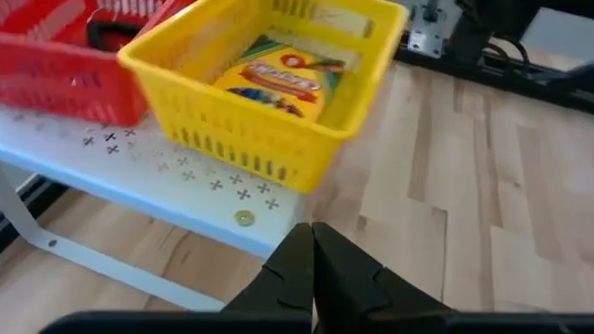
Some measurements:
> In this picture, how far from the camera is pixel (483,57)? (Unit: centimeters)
57.7 centimeters
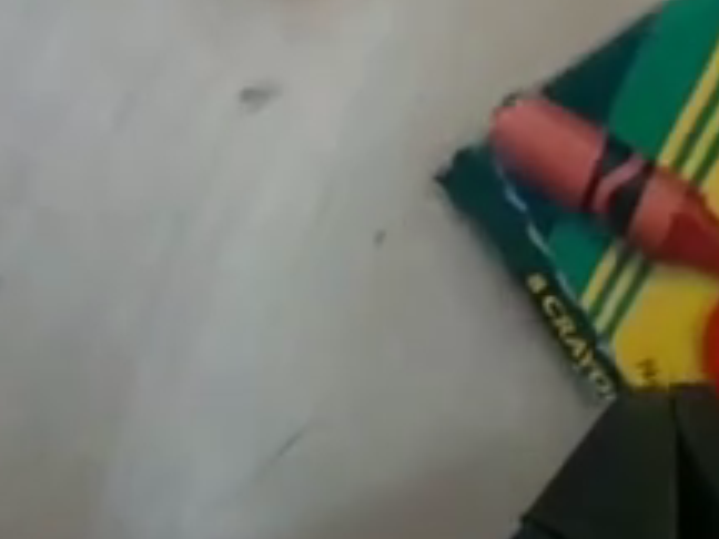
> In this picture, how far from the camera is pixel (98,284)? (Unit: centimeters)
10.6 centimeters
